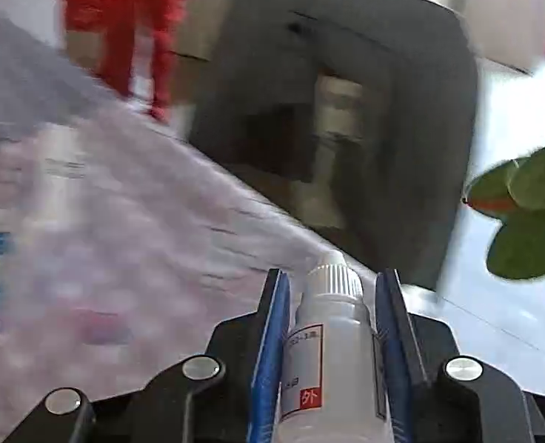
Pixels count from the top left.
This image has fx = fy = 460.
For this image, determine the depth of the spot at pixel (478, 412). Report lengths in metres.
Looks like 0.068 metres.
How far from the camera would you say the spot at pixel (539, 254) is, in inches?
7.0 inches from the camera.
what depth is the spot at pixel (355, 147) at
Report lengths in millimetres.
Maybe 692 millimetres.
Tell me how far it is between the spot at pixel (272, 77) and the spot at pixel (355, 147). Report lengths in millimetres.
roughly 213 millimetres
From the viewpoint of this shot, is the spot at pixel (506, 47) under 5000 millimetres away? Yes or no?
Yes
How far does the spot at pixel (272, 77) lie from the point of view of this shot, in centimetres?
78.7 centimetres, roughly.
